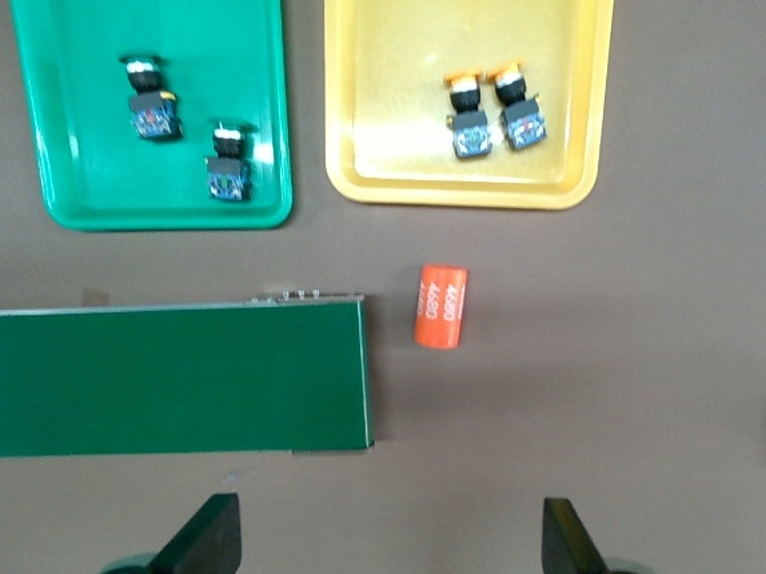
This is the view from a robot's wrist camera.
**Determine whether the orange cylinder near <443, 280> is wider than 0.93 inches. Write 1 for yes and 0 for no.**
1

**how long is the thing, the orange cylinder near <443, 280>
(Unit: inches)**
3.4 inches

**depth from camera for the orange cylinder near <443, 280>
(Unit: inches)**
20.3 inches

**From this vantage point, how far off is the green tray near <108, 179> in inches?**
21.1 inches

